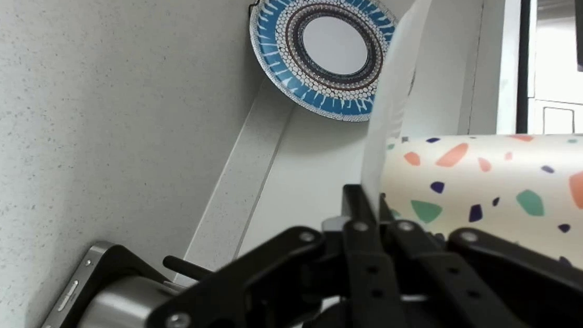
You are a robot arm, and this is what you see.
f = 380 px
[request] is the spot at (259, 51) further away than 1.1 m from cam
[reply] no
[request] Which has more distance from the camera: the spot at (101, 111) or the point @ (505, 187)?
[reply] the spot at (101, 111)
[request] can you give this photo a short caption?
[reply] a black gripper next to a cream item with colorful flecks, with a blue patterned plate behind it.
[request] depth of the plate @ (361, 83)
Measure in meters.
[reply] 0.906 m
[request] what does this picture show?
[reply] it's a tilted view past a black gripper, showing a blue and white patterned plate, a cream surface with orange, green and navy flecks, and part of a metallic object in the corner.
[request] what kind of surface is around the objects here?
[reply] there's a pale, speckled surface that looks like a countertop.
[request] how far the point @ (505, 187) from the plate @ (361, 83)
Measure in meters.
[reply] 0.772 m
